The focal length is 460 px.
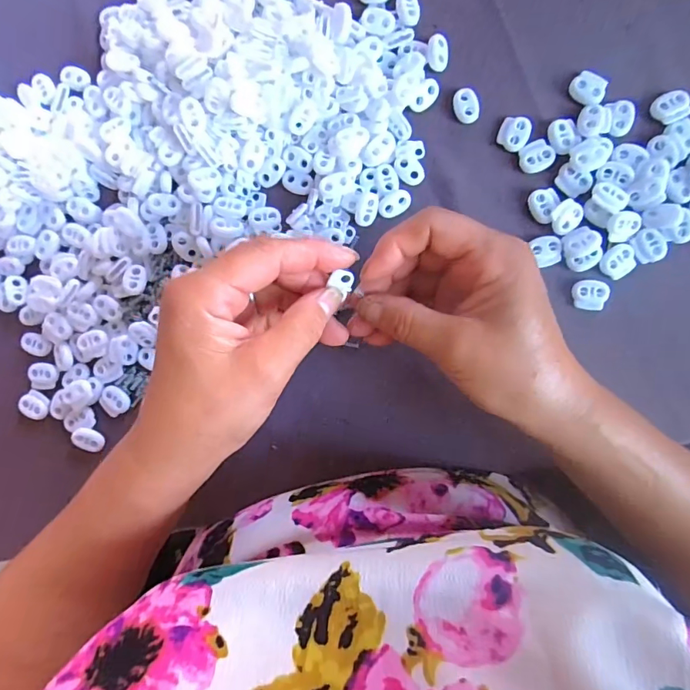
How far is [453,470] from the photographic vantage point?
0.991ft

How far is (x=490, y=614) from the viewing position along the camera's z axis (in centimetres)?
17.0

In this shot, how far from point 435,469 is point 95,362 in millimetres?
256

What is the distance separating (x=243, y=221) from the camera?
31.9 cm

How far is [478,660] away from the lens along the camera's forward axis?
0.547 ft

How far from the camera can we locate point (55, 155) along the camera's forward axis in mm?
326

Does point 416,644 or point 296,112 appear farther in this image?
point 296,112

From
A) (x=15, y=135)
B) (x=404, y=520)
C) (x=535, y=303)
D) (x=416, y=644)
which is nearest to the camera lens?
(x=416, y=644)

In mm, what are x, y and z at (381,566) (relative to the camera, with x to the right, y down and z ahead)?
(14, 88, 182)

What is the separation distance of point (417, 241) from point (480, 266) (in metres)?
0.032

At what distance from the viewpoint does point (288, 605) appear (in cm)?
18.2

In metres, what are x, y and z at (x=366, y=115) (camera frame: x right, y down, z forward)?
(0.014, -0.154, 0.308)

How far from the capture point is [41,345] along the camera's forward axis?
34.1 cm

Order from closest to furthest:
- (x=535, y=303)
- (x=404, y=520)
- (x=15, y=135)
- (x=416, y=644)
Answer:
(x=416, y=644)
(x=535, y=303)
(x=404, y=520)
(x=15, y=135)

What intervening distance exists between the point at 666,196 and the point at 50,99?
43.7 cm

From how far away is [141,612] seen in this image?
0.598ft

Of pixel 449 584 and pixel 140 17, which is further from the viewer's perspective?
pixel 140 17

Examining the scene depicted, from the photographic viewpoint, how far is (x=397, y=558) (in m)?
0.184

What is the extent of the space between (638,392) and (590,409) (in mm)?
115

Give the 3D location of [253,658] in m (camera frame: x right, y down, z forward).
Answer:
(-0.033, 0.115, 0.168)

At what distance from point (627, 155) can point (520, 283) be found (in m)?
0.161

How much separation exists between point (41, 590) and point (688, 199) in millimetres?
432

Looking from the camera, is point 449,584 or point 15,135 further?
point 15,135
